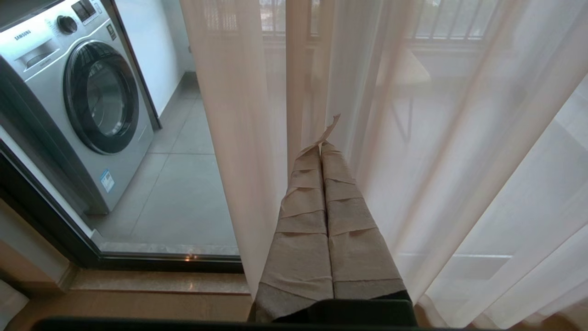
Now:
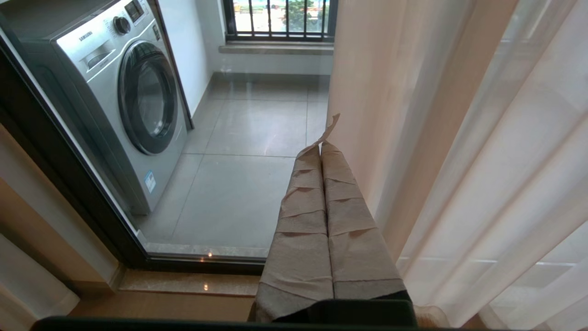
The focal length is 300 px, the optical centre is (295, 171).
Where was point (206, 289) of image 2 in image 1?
[157, 287]
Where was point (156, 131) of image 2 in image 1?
[114, 131]
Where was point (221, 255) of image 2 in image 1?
[177, 253]
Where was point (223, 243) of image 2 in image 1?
[181, 242]
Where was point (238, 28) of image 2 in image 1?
[206, 28]
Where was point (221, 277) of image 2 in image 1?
[173, 275]
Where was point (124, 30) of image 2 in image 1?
[69, 29]
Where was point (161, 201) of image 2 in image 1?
[122, 200]
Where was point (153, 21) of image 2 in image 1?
[108, 20]
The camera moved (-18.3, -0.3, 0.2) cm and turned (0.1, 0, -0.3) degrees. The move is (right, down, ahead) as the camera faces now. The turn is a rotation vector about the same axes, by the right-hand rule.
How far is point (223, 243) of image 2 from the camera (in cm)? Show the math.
Match in image 1: (181, 242)
Lens distortion: small
Without the rotation = (181, 242) rotated by (-0.1, 0, 0.3) degrees = (181, 242)
Disparity in x = 181 - 223 = -42 px
Pixels from centre = 181 - 295 = -114 px
Depth = (focal length × move right - pixels from centre × move ahead) / disparity = (300 × (-18.3) - (-114) × 0.2) / (-42) = (-5490 - (-22.8)) / (-42) = -5467.2 / (-42) = 130.2 cm
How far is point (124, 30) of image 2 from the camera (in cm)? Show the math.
Match in image 1: (69, 29)
Lens distortion: small
Without the rotation = (69, 29) rotated by (-0.1, 0, 0.3) degrees = (70, 28)
Disparity in x = 70 - 124 = -54 px
Pixels from centre = 70 - 295 = -225 px
Depth = (focal length × move right - pixels from centre × move ahead) / disparity = (300 × (-18.3) - (-225) × 0.2) / (-54) = (-5490 - (-45)) / (-54) = -5445 / (-54) = 100.8 cm
